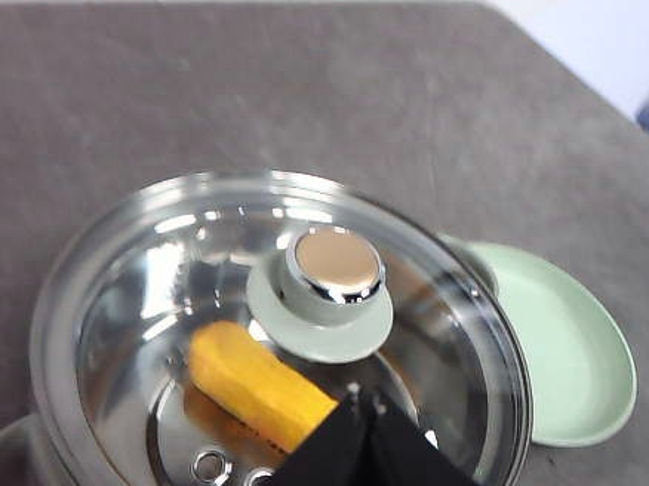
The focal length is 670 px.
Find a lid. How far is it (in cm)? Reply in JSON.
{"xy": [291, 257], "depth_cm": 28.9}
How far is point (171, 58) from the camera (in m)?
0.706
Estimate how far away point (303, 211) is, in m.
0.405
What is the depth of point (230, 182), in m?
0.389
